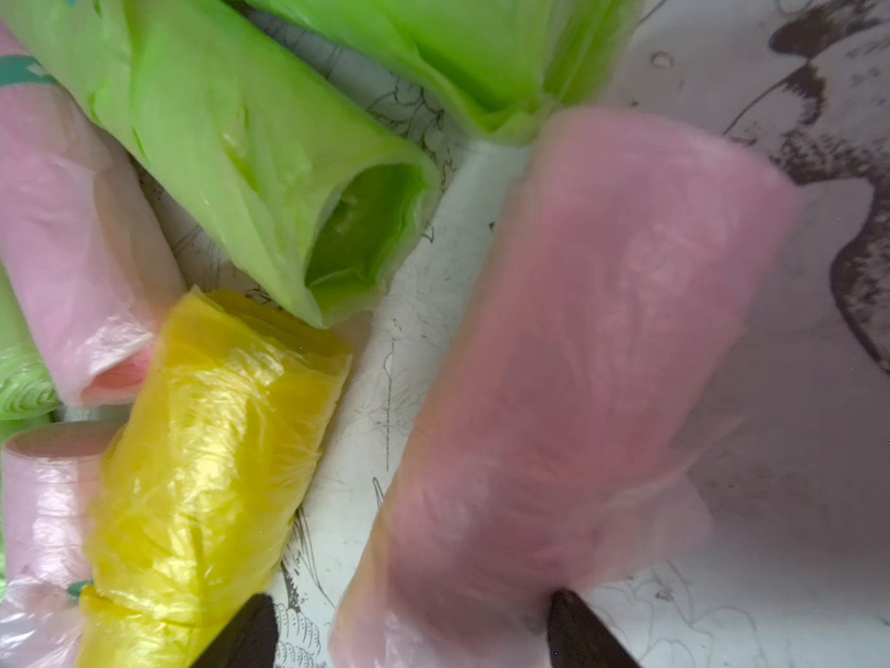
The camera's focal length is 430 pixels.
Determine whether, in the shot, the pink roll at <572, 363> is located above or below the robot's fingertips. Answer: above
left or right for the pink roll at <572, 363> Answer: right
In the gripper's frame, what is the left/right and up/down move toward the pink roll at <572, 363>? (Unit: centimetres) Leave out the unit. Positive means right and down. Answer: 3.0, -5.4
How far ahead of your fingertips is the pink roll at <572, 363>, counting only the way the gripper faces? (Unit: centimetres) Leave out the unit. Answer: 1.0
